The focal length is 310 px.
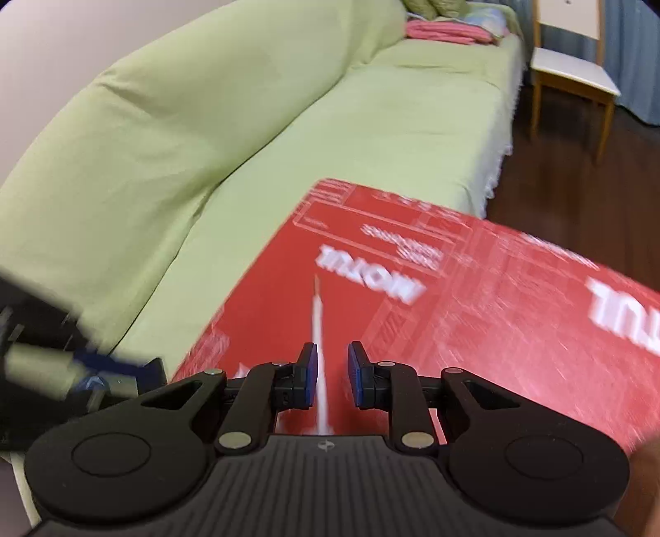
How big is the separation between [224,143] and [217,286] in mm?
434

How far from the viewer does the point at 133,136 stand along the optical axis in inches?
22.38

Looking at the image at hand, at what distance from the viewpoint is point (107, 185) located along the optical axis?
555 millimetres

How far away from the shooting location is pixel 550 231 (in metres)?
0.860

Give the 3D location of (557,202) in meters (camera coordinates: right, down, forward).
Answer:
(0.867, -0.293, 0.900)

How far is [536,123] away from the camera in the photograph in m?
1.095

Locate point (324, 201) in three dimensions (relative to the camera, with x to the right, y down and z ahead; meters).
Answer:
(-0.003, -0.073, 0.281)

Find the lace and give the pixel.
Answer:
(318, 330)

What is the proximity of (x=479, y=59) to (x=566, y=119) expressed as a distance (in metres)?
0.746

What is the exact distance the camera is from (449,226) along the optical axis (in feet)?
0.758

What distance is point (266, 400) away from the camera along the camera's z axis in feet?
0.239

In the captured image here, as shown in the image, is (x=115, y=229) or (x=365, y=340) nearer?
(x=365, y=340)

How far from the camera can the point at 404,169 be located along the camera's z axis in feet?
1.956

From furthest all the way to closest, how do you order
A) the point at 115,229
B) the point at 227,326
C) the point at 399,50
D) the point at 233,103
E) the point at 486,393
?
the point at 399,50 → the point at 233,103 → the point at 115,229 → the point at 227,326 → the point at 486,393

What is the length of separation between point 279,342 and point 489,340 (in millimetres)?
148

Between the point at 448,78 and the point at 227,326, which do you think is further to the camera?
the point at 448,78

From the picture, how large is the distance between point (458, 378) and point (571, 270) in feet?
0.582

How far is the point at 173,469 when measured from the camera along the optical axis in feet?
0.143
